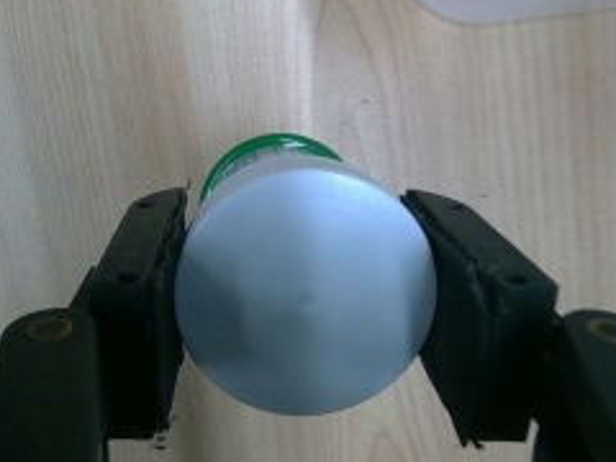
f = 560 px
| the small bottle seen at (304, 281) measured width | 0.040m. |
